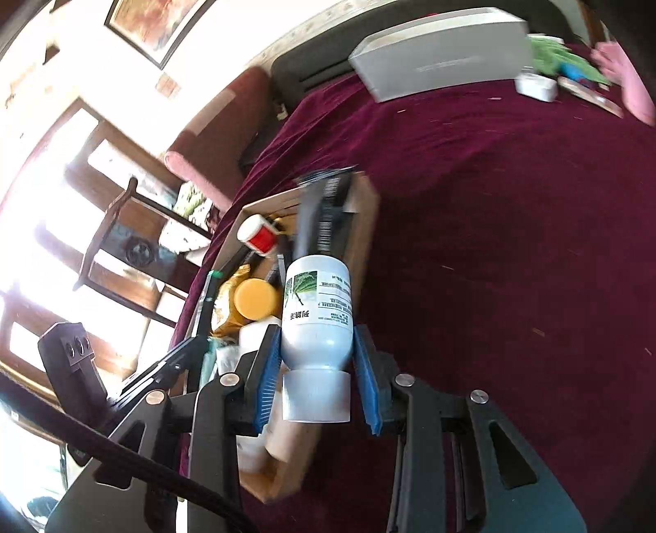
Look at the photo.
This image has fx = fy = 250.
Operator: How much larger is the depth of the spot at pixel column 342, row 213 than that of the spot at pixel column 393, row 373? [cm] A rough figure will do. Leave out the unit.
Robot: 13
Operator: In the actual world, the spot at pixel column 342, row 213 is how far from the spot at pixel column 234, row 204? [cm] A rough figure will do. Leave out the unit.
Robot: 28
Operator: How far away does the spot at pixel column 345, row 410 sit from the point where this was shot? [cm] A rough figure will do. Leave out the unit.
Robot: 9
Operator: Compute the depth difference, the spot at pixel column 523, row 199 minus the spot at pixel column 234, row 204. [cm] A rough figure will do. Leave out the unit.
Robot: -27
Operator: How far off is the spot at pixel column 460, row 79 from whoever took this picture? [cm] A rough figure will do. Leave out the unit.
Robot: 24
